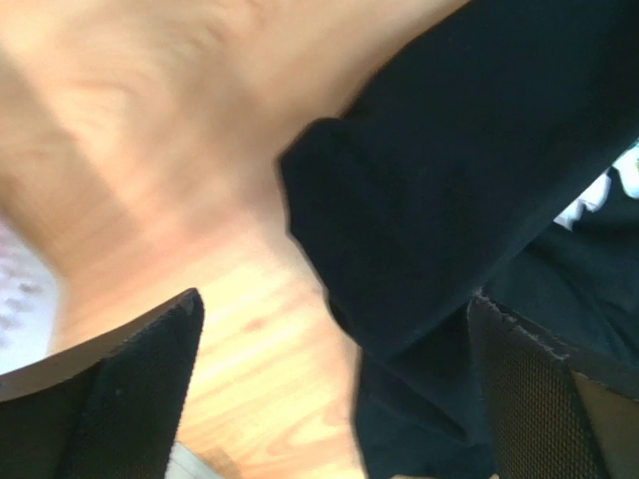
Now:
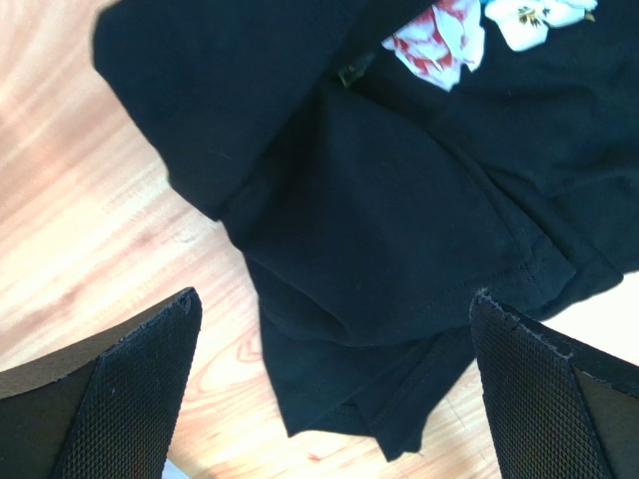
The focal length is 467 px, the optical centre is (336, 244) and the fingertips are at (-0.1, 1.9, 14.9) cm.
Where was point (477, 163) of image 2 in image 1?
[593, 298]
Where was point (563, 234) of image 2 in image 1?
[638, 343]
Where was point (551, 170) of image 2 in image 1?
out of view
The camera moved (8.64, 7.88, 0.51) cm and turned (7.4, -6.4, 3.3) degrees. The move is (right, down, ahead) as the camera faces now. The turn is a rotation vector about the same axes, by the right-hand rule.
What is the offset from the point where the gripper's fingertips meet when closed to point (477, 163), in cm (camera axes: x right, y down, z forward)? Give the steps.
In image 1: (593, 298)
Lens distortion: small
With the camera's turn undone = (593, 298) rotated by (-7.4, 6.4, -3.3) degrees = (678, 349)
Disparity in x = 678 − 477 = 201 px
Pixels from centre = 678 − 336 = 342 px
Depth = (focal length × move right − pixels from centre × move ahead) ÷ disparity = (467 × 8.64 − 342 × 0.51) ÷ 201 = (4034.88 − 174.42) ÷ 201 = 3860.46 ÷ 201 = 19.2 cm
Right of the camera = (x − centre x) × depth ÷ focal length = (477 − 336) × 19.2 ÷ 467 = 5.8 cm
Down from the camera = (y − centre y) × depth ÷ focal length = (163 − 244) × 19.2 ÷ 467 = -3.3 cm
From the fingertips = (right, down, depth) − fingertips = (5.8, -3.3, 19.2) − (-0.1, 1.9, 14.9) = (5.9, -5.2, 4.3) cm
If I closed now, would that point be between the fingertips? no
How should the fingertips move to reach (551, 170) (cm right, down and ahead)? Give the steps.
In image 1: out of view, so can't triangulate
Estimated depth ≈ 20.9 cm
Right of the camera = (x − centre x) × depth ÷ focal length = (551 − 336) × 20.9 ÷ 467 = 9.6 cm
Down from the camera = (y − centre y) × depth ÷ focal length = (170 − 244) × 20.9 ÷ 467 = -3.3 cm
From the fingertips = (right, down, depth) − fingertips = (9.6, -3.3, 20.9) − (-0.1, 1.9, 14.9) = (9.7, -5.2, 6.0) cm
If I closed now, would that point be between the fingertips? no
